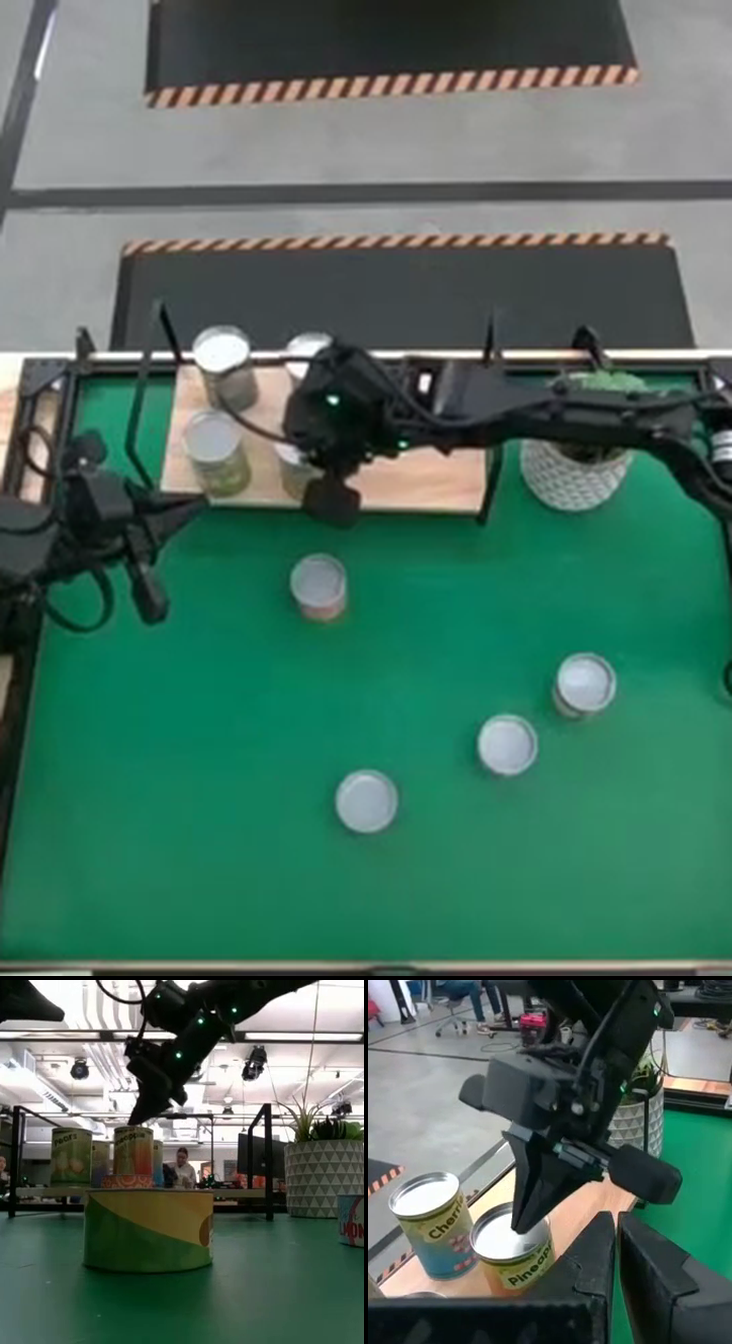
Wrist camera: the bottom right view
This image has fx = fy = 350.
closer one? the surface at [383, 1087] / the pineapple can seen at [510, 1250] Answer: pineapple can seen at [510, 1250]
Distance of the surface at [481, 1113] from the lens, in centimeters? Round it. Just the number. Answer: 289
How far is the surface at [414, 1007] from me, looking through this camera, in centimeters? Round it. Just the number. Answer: 561
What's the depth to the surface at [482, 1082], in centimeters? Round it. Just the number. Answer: 28
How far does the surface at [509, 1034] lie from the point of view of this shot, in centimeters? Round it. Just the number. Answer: 472
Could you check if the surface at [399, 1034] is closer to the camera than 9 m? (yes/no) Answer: Yes
